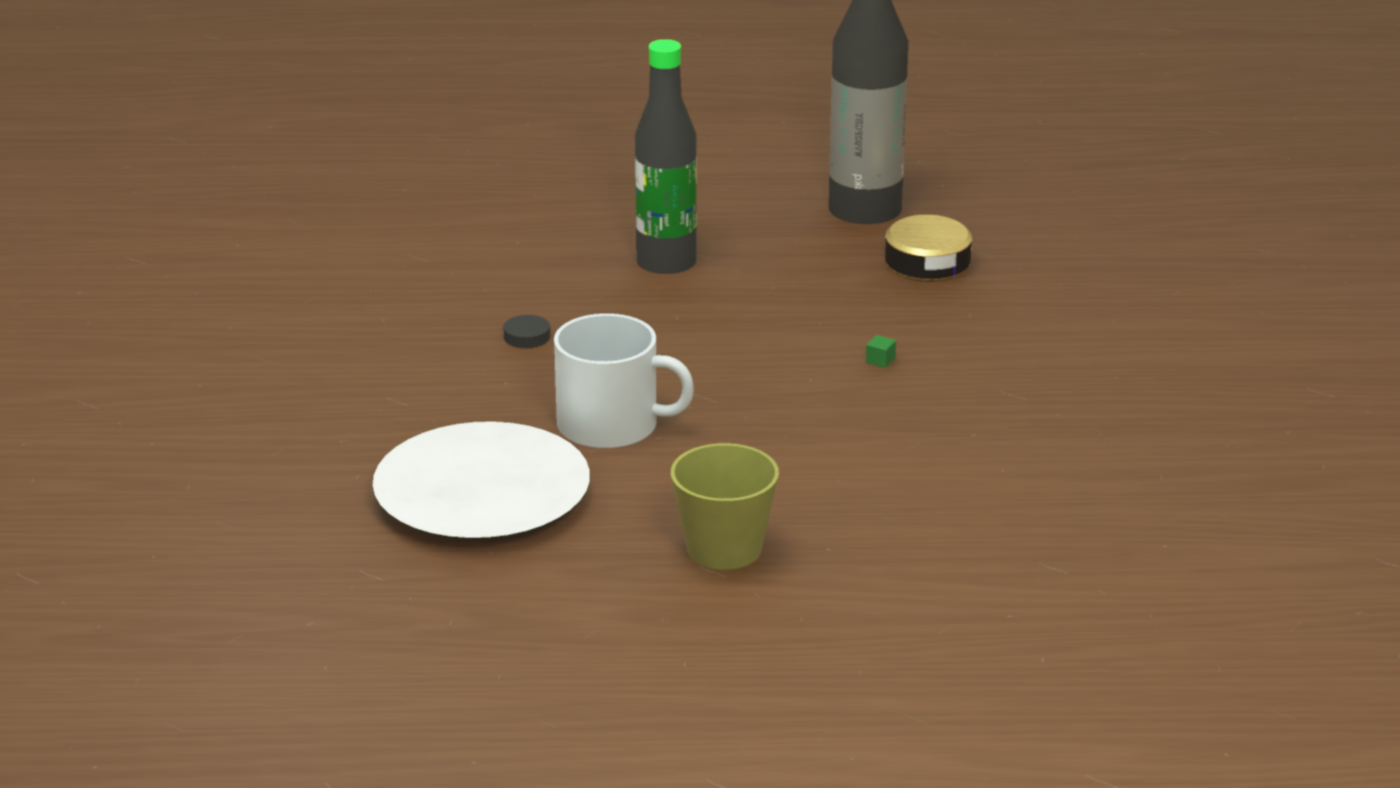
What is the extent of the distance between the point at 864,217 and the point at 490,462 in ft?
1.921

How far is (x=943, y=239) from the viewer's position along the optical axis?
8.966ft

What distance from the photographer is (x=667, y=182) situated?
2.694 m

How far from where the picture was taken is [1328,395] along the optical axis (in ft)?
8.335

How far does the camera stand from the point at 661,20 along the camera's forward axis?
3.300 metres

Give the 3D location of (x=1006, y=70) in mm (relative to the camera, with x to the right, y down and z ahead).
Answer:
(351, -370, 3173)

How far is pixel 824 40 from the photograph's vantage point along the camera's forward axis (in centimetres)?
324.8

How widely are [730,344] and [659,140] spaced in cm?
21.5

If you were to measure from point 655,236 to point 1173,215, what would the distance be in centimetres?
54.8

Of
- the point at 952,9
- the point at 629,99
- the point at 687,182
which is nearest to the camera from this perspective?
the point at 687,182

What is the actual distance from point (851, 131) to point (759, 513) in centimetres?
64.2

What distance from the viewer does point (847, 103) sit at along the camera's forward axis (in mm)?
2778

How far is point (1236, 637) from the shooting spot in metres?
2.212

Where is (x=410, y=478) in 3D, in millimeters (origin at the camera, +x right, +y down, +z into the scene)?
(-251, 73, 2401)

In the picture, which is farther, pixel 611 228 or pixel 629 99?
pixel 629 99

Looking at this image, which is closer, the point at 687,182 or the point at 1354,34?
the point at 687,182

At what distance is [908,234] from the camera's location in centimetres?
274.2
